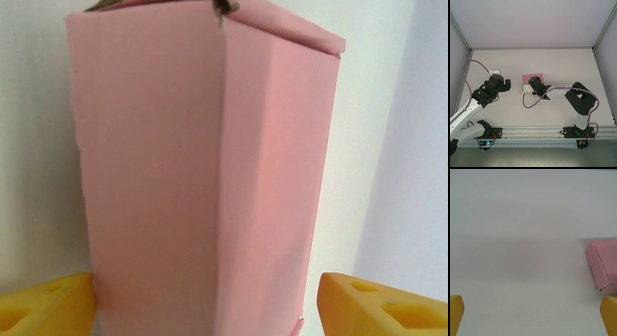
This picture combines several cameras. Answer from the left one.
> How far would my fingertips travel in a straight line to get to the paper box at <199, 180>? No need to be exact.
around 5 cm
